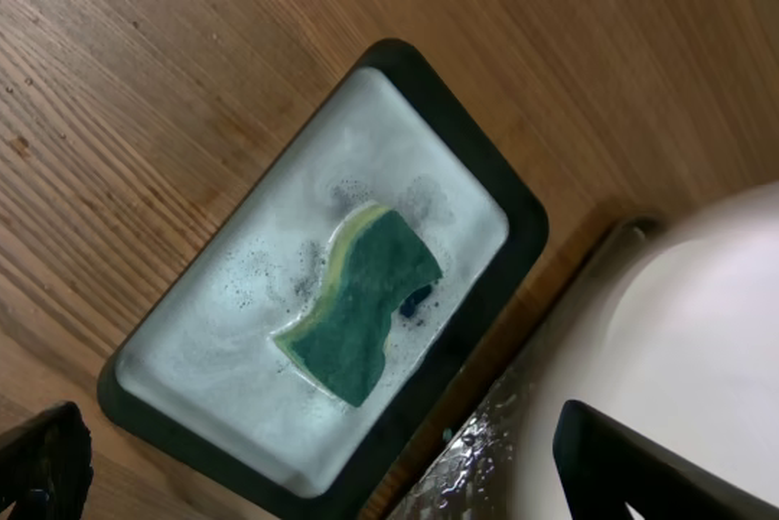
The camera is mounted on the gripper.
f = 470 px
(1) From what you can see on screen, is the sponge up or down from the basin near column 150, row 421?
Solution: Up.
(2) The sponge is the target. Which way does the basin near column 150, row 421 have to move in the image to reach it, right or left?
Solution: Right.
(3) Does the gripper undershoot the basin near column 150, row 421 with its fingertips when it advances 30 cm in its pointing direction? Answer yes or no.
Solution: No.
